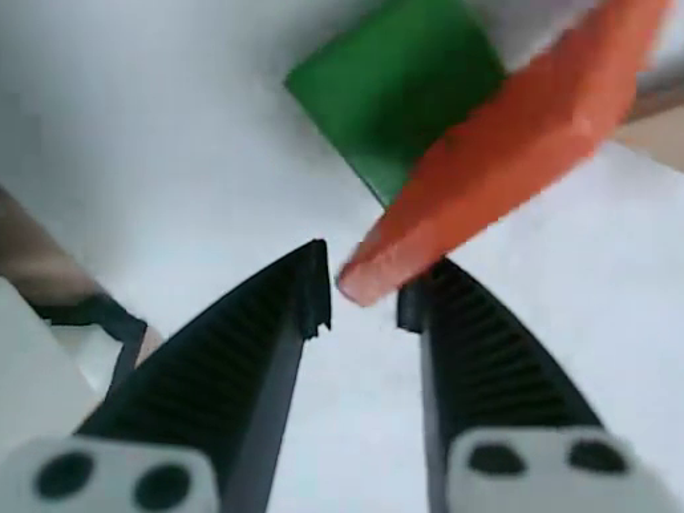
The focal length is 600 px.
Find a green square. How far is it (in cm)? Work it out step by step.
Location: (403, 76)
Opposite edges: (332, 141), (480, 26)
Apparent size = sqrt((480 - 332)^2 + (141 - 26)^2) = 187 px
Real size: about 3.8 cm
Distance = focal length * real size / apparent size = 600 * 3.8 / 187 = 12.2 cm
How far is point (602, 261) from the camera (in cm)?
14.0
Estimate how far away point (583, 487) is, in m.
0.07
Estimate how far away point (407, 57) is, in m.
0.12
